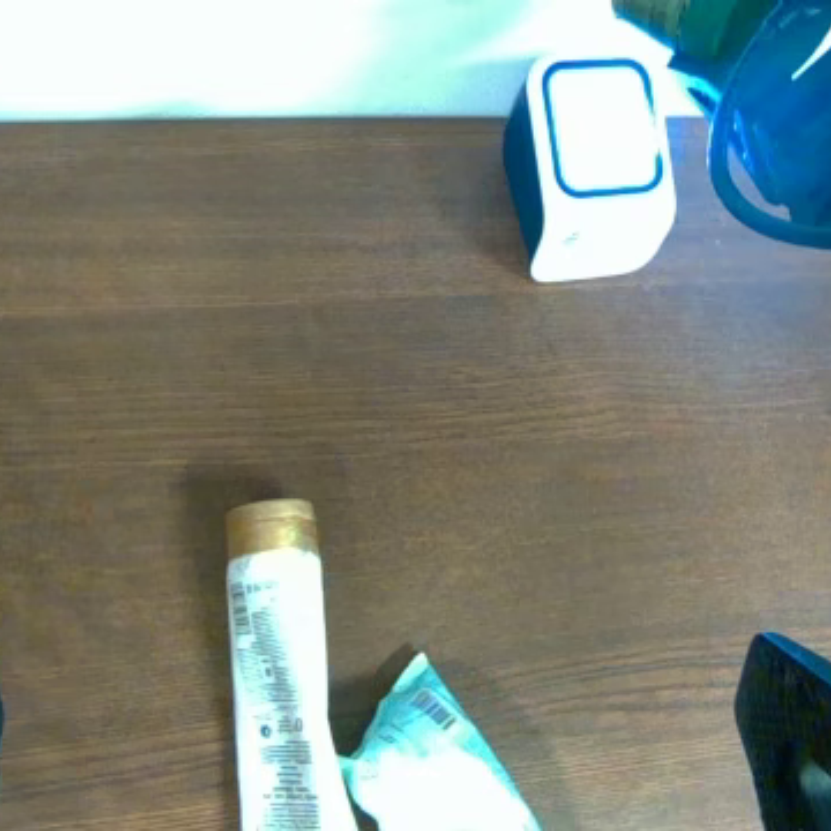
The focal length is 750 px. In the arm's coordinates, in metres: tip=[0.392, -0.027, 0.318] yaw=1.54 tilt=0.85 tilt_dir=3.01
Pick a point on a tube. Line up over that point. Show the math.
Tube: pixel (292, 792)
Spot straight below the gripper: (304, 708)
Error right in the image ≈ -0.004 m
Error up in the image ≈ -0.037 m
Image right, in the arm's axes = (cos(yaw), sin(yaw)) = (cos(1.54), sin(1.54)) = (0.031, 1.000)
Image up, in the arm's axes = (-sin(yaw), cos(yaw)) = (-1.000, 0.031)
Move = error right × image right + error up × image up = -0.004 × (0.031, 1.000) + (-0.037) × (-1.000, 0.031) = (0.037, -0.005) m
Target = tip + move = (0.392, -0.027) + (0.037, -0.005) = (0.429, -0.032) m
Distance to move = √(0.037² + (-0.005)²) = 0.037 m
Lined up to begin with (within 0.02 m)? 0.037 ≥ 0.02, so no
